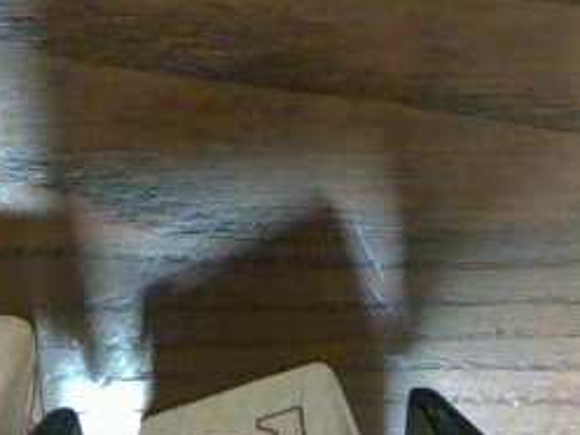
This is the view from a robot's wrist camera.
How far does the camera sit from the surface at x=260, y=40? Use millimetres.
88 millimetres
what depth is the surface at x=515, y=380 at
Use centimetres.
11 centimetres
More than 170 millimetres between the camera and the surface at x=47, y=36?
Nope
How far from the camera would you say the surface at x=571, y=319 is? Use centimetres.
11 centimetres
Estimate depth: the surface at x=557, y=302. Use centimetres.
11 centimetres
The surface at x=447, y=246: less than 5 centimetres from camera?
Nope
